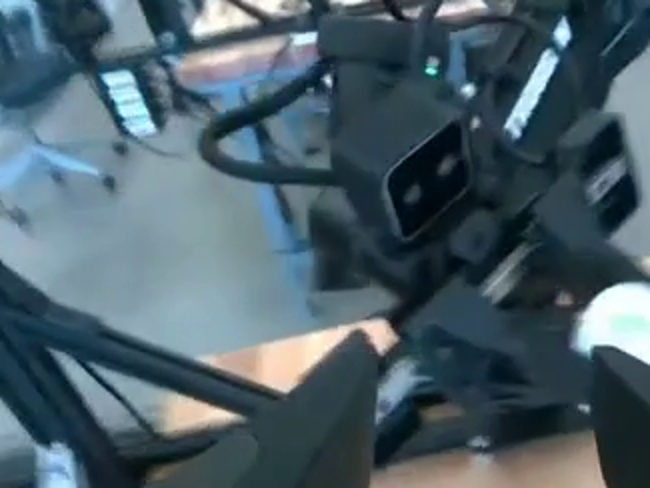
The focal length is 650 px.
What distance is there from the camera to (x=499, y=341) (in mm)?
224

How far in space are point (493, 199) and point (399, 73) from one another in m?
0.08

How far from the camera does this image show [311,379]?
88 mm

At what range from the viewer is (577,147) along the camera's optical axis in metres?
0.27

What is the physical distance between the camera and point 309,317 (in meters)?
1.96

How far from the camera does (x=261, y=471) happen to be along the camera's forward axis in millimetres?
64

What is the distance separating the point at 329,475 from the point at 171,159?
328.1cm

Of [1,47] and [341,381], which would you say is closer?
[341,381]

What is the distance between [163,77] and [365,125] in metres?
1.84

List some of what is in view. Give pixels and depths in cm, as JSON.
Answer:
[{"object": "white bottle", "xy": [631, 321], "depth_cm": 19.8}]

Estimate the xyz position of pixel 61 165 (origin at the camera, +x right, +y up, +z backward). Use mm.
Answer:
(-1149, 349, -3066)

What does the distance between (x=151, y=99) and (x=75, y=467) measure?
1640 millimetres

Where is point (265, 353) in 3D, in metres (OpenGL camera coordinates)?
(-0.062, -0.119, -0.719)

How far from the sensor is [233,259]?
2363mm

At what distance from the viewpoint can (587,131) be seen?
271 millimetres

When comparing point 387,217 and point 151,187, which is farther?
point 151,187

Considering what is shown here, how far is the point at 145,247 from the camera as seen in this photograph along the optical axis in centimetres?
259.7
